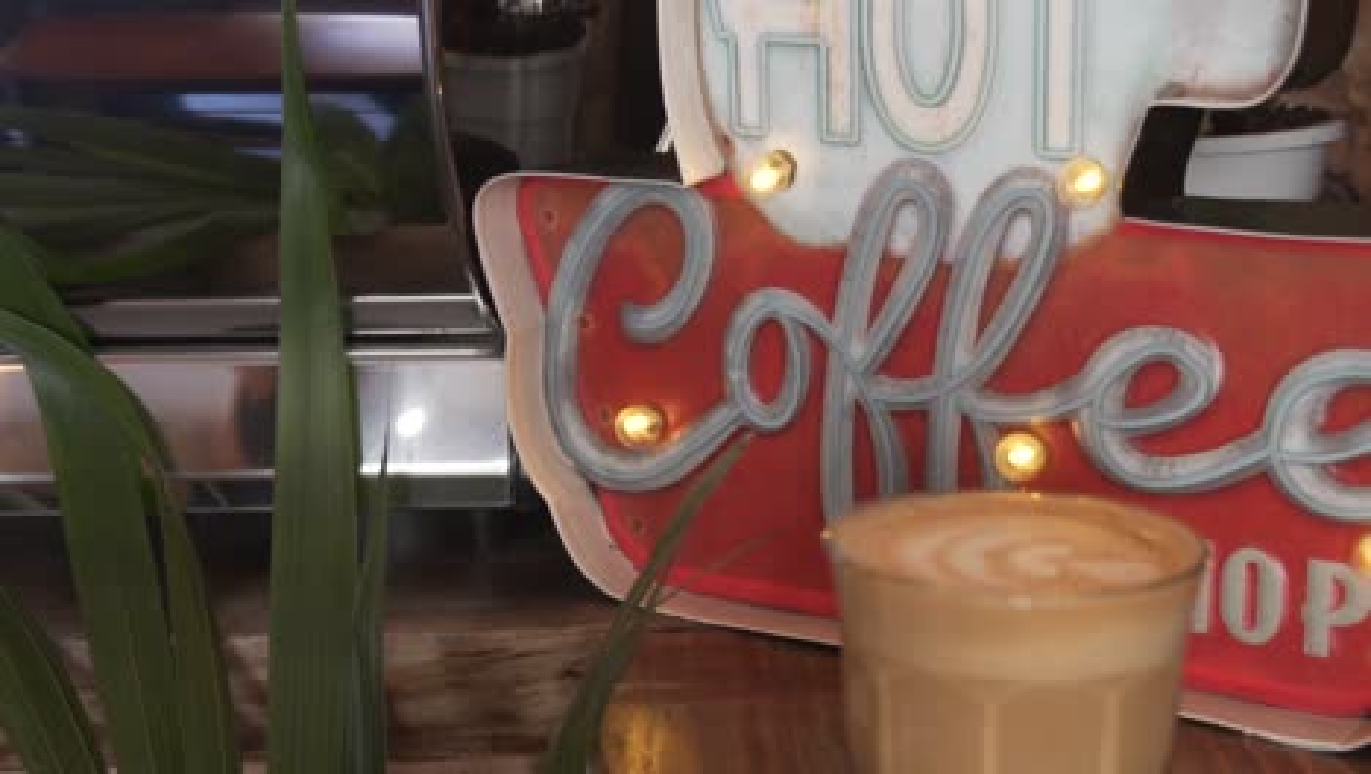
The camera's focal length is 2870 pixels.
In this image, the depth of the coffee foam swirl at (1015, 549) is roughly six hundred fifty-four millimetres.
The photo places the point at (1302, 546) at a depth of six hundred eighty-nine millimetres.
The direct distance between the point at (300, 467) and the coffee foam swirl at (1015, 549) works out to one hundred sixty-three millimetres.
The straight-line distance between the point at (1302, 546) and the point at (142, 4) is three hundred twenty millimetres.
Relative to the camera, the point at (142, 4) sits at a depth of seven hundred thirty-two millimetres.
